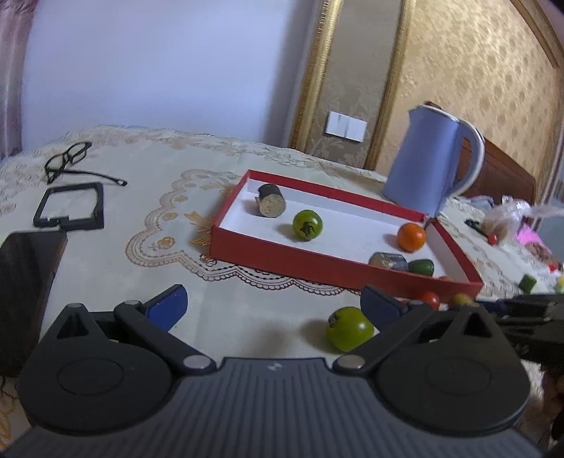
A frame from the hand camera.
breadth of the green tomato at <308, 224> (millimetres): 33
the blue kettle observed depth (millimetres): 477
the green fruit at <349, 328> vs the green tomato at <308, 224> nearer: green fruit
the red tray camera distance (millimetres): 369
